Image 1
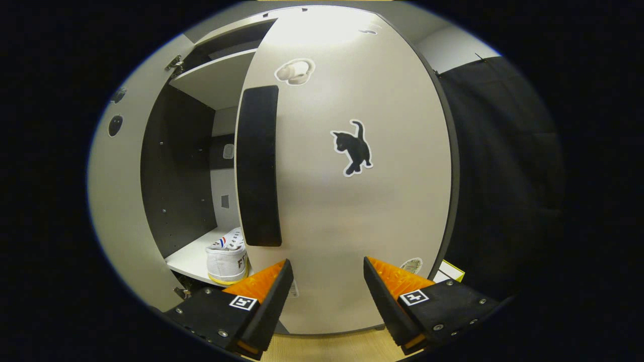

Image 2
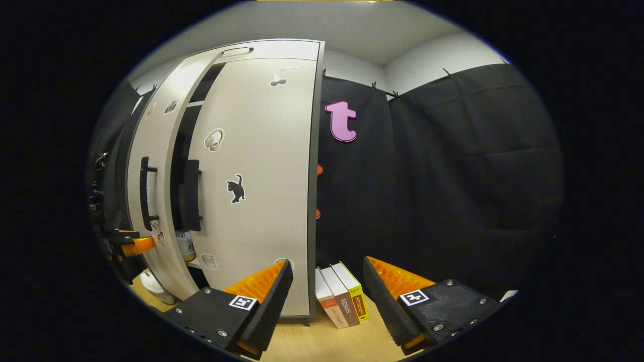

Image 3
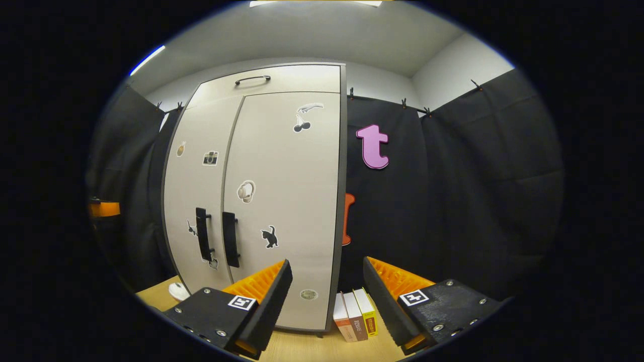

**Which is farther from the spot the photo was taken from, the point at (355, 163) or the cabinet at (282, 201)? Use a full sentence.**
Comparing the cabinet at (282, 201) and the point at (355, 163), the more distant object is the point at (355, 163).

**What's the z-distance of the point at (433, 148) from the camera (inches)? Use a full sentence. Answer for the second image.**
The z-distance from the camera to the point at (433, 148) is 26.9 inches.

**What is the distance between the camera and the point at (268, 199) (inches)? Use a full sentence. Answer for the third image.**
The point at (268, 199) lies at roughly 12.1 inches from the camera.

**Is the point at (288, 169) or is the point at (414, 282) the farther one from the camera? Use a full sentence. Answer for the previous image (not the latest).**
Of the point at (288, 169) and the point at (414, 282), the one sitting further away is the point at (288, 169).

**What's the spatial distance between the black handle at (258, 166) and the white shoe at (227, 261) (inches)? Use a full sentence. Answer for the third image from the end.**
The distance from the black handle at (258, 166) to the white shoe at (227, 261) is 5.8 inches.

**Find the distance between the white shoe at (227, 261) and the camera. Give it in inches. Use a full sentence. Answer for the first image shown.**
The camera is separated from the white shoe at (227, 261) by 5.9 inches.

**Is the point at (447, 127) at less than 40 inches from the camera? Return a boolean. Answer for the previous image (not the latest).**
true

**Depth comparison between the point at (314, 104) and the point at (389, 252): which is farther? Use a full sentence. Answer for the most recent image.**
Ranking the point at (314, 104) and the point at (389, 252) by depth, the farther comes out as the point at (389, 252).

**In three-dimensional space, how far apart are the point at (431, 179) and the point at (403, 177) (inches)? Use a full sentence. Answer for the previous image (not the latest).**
The 3D distance between the point at (431, 179) and the point at (403, 177) comes to 6.7 inches.

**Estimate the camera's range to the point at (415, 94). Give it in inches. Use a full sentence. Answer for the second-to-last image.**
Along the camera's viewing axis, the point at (415, 94) is 28.7 inches out.

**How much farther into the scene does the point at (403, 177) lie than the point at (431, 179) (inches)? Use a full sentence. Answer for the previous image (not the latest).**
The extra depth of the point at (403, 177) over the point at (431, 179) is 5.3 inches.

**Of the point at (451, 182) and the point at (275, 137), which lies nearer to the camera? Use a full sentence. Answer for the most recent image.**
In the depth comparison of the point at (451, 182) and the point at (275, 137), the closer one is the point at (275, 137).

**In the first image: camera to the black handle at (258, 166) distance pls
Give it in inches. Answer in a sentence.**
The distance from the camera to the black handle at (258, 166) comes out to 4.2 inches.

